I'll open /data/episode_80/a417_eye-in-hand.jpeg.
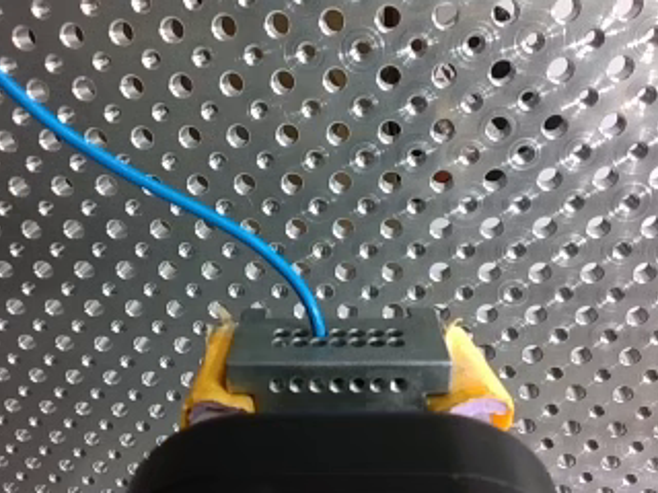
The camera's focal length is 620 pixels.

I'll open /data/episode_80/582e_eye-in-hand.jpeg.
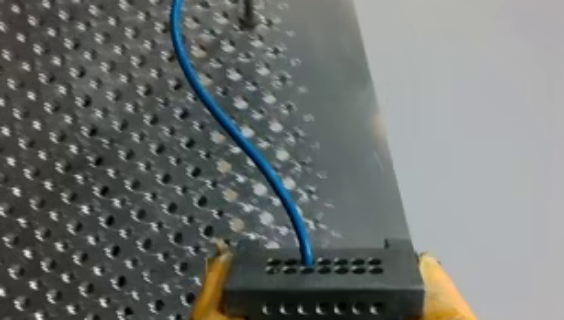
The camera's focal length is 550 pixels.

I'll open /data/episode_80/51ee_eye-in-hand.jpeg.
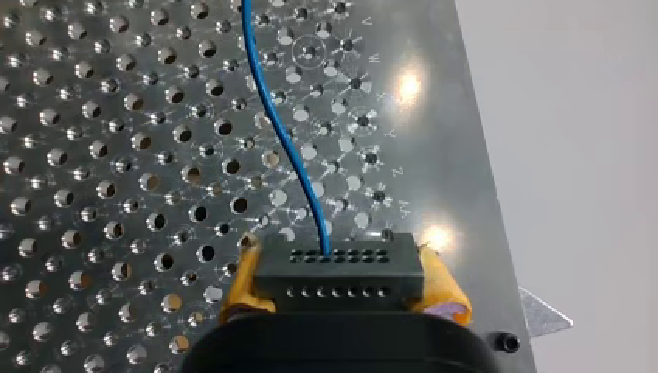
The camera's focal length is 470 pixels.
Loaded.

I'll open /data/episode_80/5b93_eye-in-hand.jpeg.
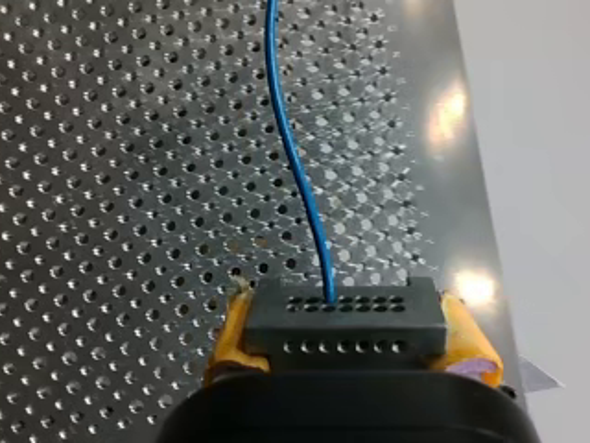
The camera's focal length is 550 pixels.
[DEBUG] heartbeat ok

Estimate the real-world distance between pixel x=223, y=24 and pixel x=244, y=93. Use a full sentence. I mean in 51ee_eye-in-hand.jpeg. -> Pixel x=223, y=24 and pixel x=244, y=93 are 3.7 cm apart.
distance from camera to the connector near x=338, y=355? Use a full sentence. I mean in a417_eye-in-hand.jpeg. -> Relative to the camera, the connector near x=338, y=355 sits at a depth of 11.1 cm.
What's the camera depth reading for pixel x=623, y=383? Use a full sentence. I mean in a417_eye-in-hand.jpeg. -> Seen from the camera, pixel x=623, y=383 lies at a depth of 27.2 cm.
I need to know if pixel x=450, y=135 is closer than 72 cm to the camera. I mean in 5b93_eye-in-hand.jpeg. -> Yes
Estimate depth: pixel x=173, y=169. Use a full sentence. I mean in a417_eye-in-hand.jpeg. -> The z-distance from the camera to pixel x=173, y=169 is 25.8 cm.
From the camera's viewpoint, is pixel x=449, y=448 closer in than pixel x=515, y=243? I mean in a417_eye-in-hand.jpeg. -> Yes
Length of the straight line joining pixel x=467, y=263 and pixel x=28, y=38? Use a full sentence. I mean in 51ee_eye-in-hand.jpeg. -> The vector from pixel x=467, y=263 to pixel x=28, y=38 has a length of 24.6 cm.
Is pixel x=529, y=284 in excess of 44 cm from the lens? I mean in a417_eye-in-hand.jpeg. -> No
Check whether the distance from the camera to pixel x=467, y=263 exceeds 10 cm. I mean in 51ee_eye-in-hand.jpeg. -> Yes
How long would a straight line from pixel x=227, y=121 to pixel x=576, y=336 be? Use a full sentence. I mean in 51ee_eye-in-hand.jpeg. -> Going straight from pixel x=227, y=121 to pixel x=576, y=336 covers 22.3 cm.
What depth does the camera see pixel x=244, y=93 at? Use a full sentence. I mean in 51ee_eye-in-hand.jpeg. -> The distance from the camera to pixel x=244, y=93 is 23.7 cm.
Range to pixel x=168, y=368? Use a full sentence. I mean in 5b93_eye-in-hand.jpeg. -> The picture puts pixel x=168, y=368 at a depth of 39.3 cm.
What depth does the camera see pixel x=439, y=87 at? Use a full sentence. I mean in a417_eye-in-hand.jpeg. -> The camera's distance to pixel x=439, y=87 comes out to 23.0 cm.
